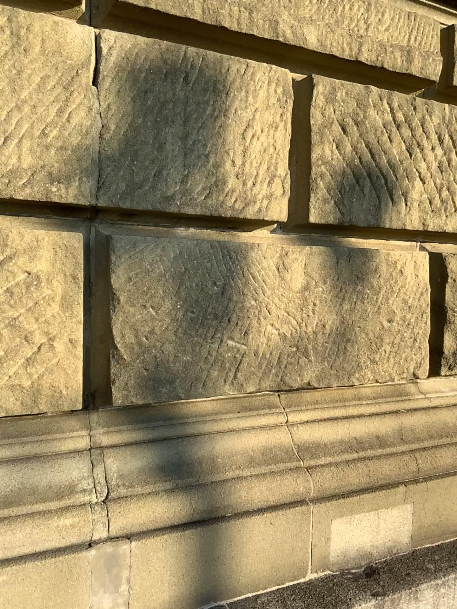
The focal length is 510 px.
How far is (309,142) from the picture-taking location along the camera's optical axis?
1.53 meters

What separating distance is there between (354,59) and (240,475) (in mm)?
1305

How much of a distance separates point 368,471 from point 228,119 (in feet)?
3.71

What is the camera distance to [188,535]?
4.27ft

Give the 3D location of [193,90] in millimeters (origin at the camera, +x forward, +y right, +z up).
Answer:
(1354, -93, 554)

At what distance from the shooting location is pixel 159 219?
139cm

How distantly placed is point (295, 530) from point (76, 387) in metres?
0.74

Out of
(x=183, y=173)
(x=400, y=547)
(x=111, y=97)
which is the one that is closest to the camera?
(x=111, y=97)

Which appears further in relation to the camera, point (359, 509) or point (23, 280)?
point (359, 509)

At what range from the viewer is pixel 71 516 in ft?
3.87

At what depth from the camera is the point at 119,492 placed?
4.13ft

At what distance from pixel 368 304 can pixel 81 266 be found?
36.1 inches

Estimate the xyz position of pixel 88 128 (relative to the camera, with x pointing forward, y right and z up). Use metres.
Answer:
(1.24, -0.34, 0.41)

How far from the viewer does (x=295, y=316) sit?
1533 mm

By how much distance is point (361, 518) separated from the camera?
1562 mm

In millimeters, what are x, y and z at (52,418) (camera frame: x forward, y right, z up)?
(1317, -455, -314)

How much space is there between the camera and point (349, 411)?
1703 mm

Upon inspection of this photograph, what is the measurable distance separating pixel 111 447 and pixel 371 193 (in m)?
1.10

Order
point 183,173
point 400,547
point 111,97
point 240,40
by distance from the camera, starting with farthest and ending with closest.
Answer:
point 400,547, point 240,40, point 183,173, point 111,97

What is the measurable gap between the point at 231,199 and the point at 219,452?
0.71 metres

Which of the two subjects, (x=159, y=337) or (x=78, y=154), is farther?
(x=159, y=337)

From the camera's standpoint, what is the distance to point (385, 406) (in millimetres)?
1773

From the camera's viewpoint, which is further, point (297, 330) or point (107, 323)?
point (297, 330)
